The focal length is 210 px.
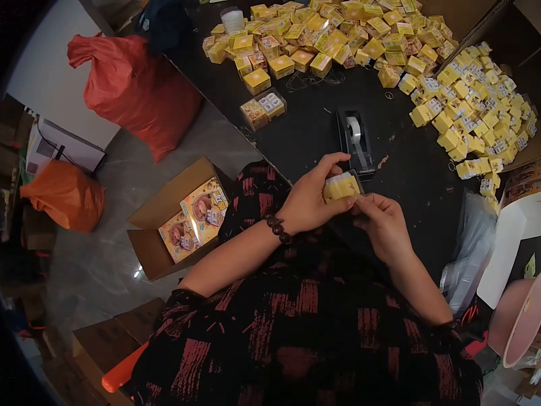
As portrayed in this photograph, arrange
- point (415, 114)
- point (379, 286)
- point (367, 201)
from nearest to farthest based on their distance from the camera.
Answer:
1. point (379, 286)
2. point (367, 201)
3. point (415, 114)

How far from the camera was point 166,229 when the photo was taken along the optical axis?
2.787 ft

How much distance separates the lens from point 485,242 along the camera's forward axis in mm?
300

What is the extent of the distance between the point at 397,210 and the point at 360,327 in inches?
7.26

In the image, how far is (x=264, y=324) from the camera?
19.2cm

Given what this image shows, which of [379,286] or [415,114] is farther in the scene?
[415,114]

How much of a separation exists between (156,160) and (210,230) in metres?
0.729

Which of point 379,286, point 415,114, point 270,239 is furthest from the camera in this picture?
point 415,114

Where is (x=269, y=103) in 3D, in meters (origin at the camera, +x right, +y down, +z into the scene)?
(-0.009, -0.209, 0.403)

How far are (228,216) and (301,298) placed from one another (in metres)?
0.296

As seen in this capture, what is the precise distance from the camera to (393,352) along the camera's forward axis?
150 millimetres

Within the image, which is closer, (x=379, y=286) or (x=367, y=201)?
(x=379, y=286)

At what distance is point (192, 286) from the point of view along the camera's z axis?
303 mm

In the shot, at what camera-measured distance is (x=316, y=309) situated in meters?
0.208

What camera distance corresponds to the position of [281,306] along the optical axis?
209mm

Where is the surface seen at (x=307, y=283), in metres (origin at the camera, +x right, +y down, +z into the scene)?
(0.044, 0.102, 0.246)

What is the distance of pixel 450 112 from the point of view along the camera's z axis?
33.1 cm

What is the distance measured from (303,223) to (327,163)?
9.6 cm

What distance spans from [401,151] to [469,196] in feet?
0.777

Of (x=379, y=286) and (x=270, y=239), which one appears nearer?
(x=379, y=286)

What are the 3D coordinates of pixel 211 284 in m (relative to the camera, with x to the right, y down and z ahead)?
(-0.094, 0.124, 0.296)

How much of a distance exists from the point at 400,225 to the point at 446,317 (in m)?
0.207

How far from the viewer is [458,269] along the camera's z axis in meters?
0.320
